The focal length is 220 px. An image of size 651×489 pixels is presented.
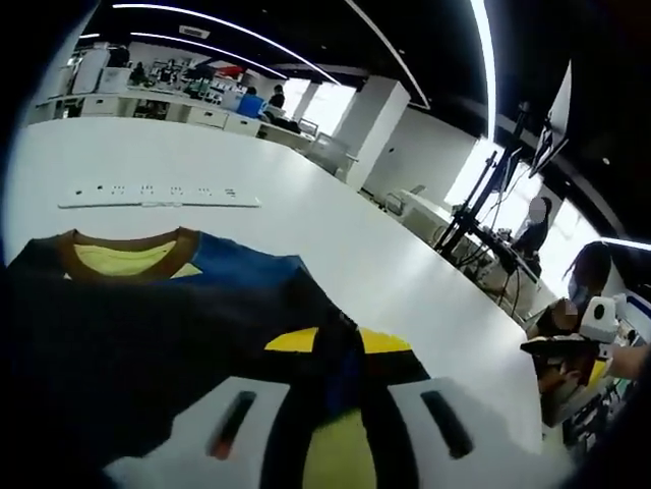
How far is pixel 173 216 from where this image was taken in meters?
0.181

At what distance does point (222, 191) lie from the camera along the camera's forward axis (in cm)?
27.6

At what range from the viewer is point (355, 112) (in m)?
3.747

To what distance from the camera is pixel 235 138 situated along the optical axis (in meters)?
0.632

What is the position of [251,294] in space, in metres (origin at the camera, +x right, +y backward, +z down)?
(-0.064, -0.152, 0.042)

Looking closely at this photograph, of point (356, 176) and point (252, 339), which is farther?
point (356, 176)

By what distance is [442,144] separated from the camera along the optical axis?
4.002 meters

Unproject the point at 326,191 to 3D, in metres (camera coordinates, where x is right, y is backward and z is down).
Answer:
(-0.024, -0.532, -0.124)

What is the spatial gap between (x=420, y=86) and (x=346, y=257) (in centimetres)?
451.5

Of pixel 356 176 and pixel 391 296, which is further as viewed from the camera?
pixel 356 176

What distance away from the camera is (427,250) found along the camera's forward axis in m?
0.528

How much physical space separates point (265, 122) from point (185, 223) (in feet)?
7.496

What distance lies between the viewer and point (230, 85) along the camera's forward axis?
4112mm

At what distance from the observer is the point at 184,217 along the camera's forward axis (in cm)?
19.0

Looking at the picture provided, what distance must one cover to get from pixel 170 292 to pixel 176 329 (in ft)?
0.098

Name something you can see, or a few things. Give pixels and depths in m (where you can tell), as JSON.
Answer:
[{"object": "white power strip", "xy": [159, 194], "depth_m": 0.192}, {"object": "garment", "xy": [153, 315]}]

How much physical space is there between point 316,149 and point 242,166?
241.7 centimetres

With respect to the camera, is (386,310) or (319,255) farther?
(319,255)
